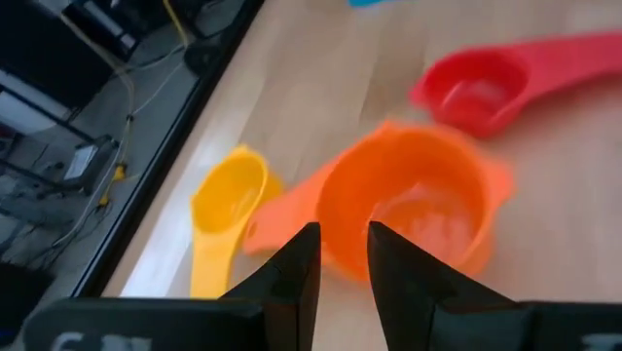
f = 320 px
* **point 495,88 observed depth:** 20.0 centimeters.
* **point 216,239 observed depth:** 21.7 centimeters.
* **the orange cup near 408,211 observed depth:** 18.8 centimeters.
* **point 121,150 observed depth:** 248.9 centimeters.
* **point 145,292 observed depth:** 28.6 centimeters.
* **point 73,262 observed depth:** 195.2 centimeters.
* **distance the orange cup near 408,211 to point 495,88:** 9.9 centimeters.
